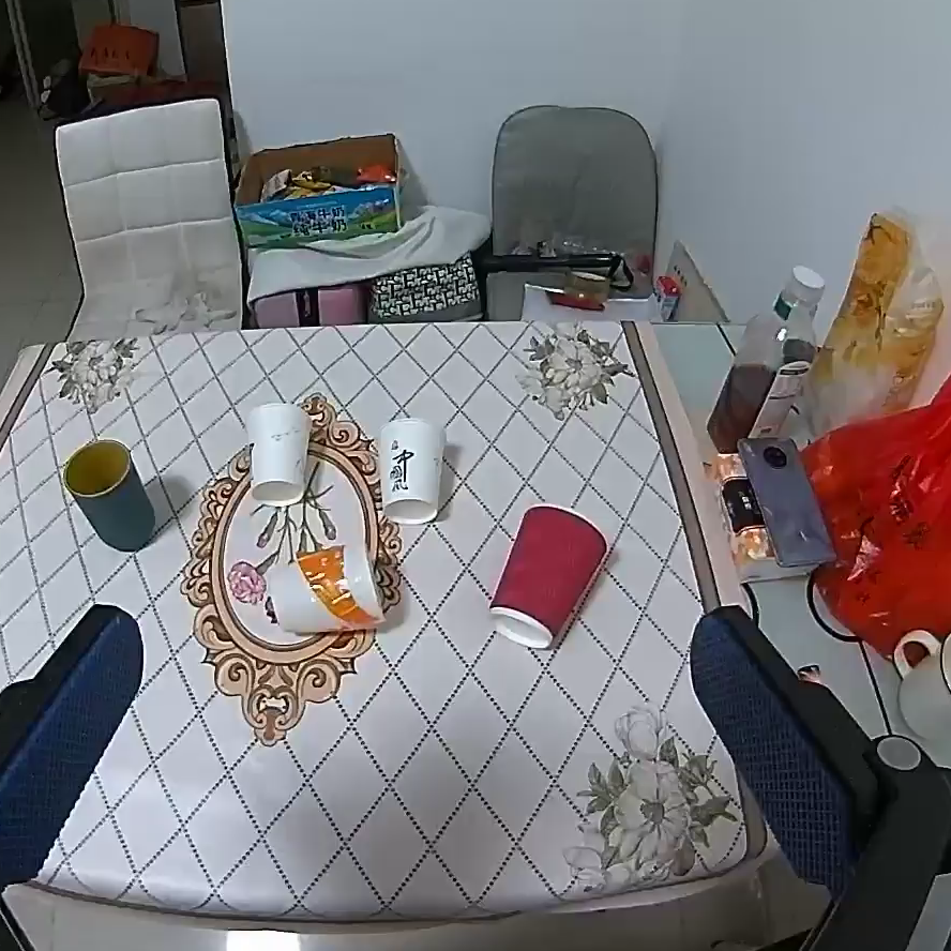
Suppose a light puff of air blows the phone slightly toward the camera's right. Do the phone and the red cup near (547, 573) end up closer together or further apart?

further apart

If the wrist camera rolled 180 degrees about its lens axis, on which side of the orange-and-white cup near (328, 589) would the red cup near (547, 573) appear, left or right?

left

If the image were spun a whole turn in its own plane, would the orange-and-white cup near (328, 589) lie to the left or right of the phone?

left

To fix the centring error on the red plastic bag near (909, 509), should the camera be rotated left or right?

right

